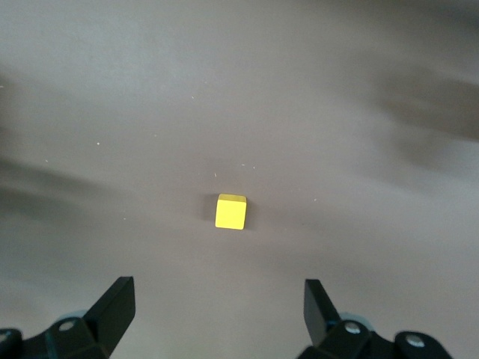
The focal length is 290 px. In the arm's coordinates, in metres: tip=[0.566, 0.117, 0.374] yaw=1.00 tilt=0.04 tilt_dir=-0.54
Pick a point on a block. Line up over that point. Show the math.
Block: at (230, 212)
Spot straight below the gripper: (233, 180)
Error right in the image ≈ -0.006 m
Error up in the image ≈ -0.047 m
Image right, in the arm's axes = (cos(yaw), sin(yaw)) = (cos(1.00), sin(1.00)) = (0.540, 0.841)
Image up, in the arm's axes = (-sin(yaw), cos(yaw)) = (-0.841, 0.540)
Move = error right × image right + error up × image up = -0.006 × (0.540, 0.841) + (-0.047) × (-0.841, 0.540) = (0.036, -0.030) m
Target = tip + move = (0.566, 0.117) + (0.036, -0.030) = (0.602, 0.087) m
Length of the move = √(0.036² + (-0.030)²) = 0.047 m
Lined up before moving (within 0.02 m)? 0.047 ≥ 0.02, so no
